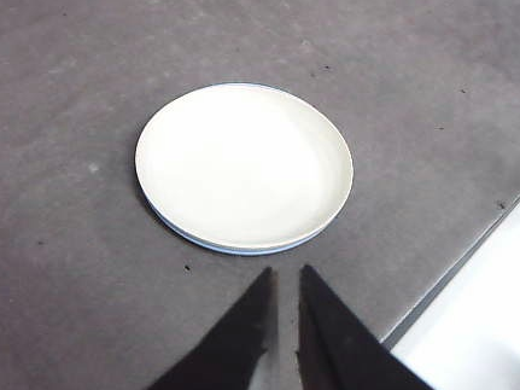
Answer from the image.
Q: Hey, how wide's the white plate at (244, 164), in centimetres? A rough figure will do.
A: 21 cm
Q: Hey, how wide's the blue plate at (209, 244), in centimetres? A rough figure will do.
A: 21 cm
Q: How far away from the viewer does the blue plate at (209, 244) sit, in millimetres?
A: 480 mm
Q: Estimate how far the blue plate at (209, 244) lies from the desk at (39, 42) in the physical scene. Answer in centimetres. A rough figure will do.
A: 31 cm
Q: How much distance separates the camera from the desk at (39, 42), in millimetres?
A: 604 mm
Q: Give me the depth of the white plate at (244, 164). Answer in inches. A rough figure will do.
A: 21 in
